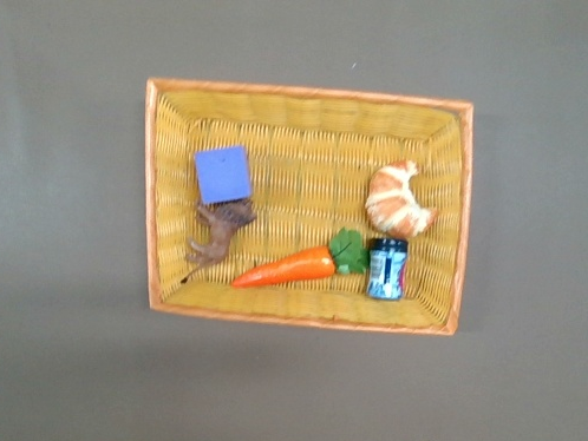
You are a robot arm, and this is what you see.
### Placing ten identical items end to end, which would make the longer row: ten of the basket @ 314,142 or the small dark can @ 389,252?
The basket.

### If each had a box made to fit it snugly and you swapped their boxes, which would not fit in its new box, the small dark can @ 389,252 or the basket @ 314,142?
The basket.

